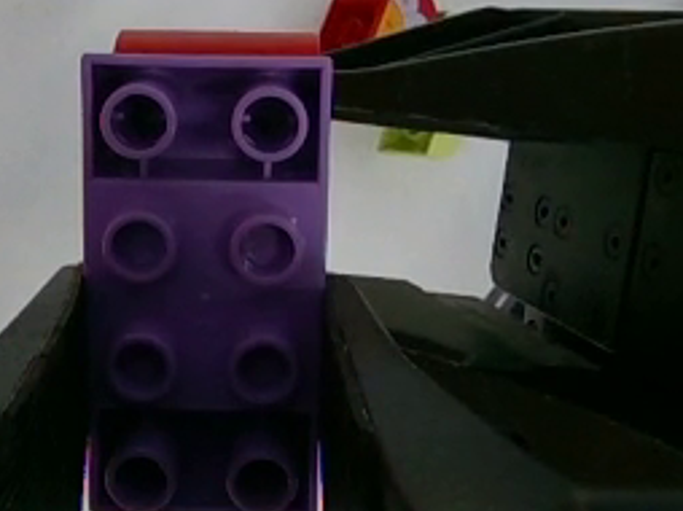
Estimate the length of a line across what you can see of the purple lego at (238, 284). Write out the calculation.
True span ≈ 3.0 cm
Opposite edges: (87, 283), (323, 286)
Apparent span = √((323 − 87)² + (286 − 283)²) = 236 px
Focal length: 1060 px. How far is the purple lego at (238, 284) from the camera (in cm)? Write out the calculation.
Depth = focal length × true span / apparent span = 1060 × 3.0 / 236 = 13.5 cm
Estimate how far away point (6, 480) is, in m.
0.091
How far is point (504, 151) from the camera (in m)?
0.552
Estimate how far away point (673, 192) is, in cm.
17.3
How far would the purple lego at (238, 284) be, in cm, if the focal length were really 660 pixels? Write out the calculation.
Depth = focal length × true span / apparent span = 660 × 3.0 / 236 = 8.4 cm
